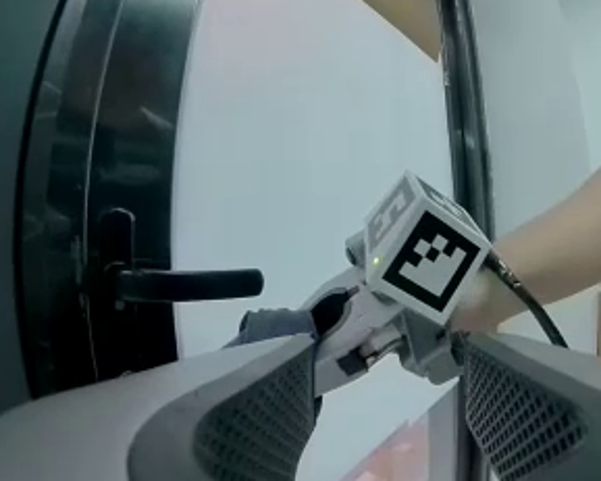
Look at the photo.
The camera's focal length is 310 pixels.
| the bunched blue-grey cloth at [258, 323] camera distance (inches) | 9.6 |
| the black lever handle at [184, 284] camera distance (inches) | 10.1 |
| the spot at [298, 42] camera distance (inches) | 15.3 |
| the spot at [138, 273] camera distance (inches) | 9.6 |
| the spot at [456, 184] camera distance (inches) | 28.0 |
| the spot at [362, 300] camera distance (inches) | 8.7 |
